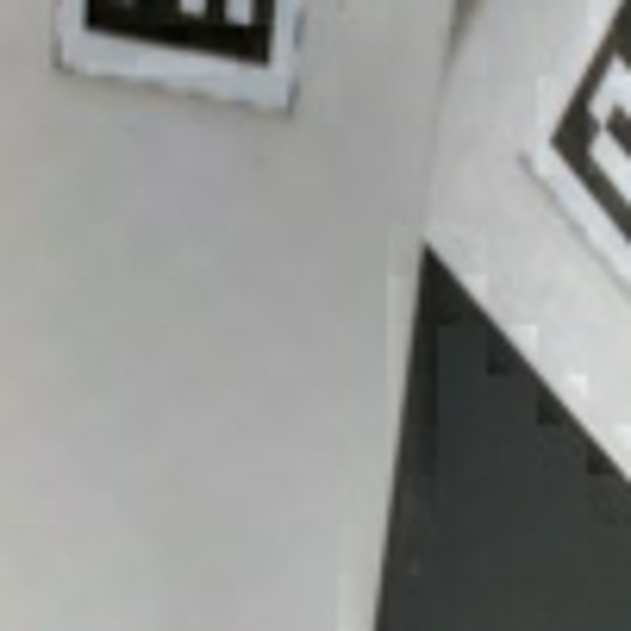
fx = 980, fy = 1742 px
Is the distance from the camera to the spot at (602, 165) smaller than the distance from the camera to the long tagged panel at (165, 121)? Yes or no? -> No
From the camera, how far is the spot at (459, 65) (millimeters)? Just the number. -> 126
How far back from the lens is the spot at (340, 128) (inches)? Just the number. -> 4.2
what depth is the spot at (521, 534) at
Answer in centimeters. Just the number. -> 16.1
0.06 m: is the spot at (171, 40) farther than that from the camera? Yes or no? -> Yes
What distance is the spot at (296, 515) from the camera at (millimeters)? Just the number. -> 119
